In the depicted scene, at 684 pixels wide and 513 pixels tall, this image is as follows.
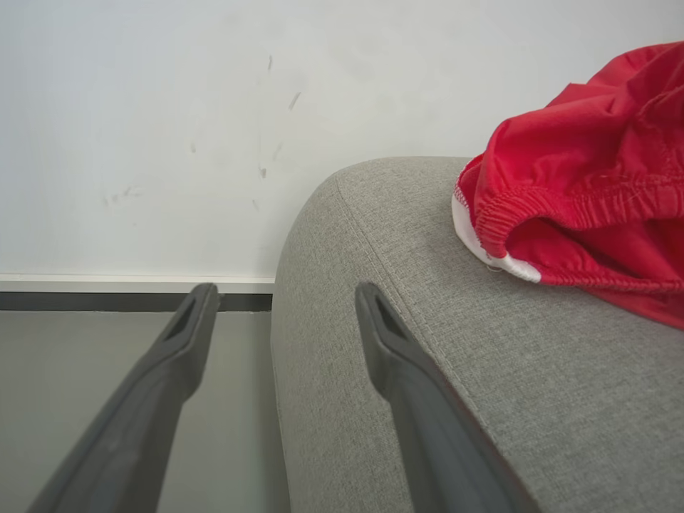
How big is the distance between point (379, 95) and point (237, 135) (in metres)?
0.176

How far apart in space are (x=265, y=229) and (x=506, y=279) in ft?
1.215

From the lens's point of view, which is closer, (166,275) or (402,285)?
(402,285)

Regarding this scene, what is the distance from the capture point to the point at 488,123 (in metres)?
0.484

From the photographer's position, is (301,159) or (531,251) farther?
(301,159)

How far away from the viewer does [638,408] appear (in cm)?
12.5

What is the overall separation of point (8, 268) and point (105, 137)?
0.842ft

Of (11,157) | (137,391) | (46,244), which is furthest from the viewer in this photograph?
(46,244)

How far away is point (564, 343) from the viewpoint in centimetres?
14.7

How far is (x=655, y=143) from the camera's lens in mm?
155

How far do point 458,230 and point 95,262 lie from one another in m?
0.489

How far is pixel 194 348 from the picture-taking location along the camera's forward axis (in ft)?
0.271

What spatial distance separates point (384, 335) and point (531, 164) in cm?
13.0

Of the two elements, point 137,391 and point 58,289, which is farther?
point 58,289

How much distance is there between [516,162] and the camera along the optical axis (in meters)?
0.173

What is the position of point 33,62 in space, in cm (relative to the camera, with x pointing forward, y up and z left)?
(32.3, 20.4, 31.8)

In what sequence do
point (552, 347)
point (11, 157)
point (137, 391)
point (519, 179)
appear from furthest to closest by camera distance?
point (11, 157), point (519, 179), point (552, 347), point (137, 391)

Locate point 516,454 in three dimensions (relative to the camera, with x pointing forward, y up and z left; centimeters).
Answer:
(11.9, -6.8, -6.0)

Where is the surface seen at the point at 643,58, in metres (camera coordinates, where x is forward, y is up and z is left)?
(0.216, 0.113, -0.172)

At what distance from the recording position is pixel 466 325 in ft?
0.526

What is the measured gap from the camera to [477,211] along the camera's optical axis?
0.553 ft

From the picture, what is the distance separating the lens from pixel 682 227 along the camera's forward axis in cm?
16.1

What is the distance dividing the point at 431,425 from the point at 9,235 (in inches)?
22.69
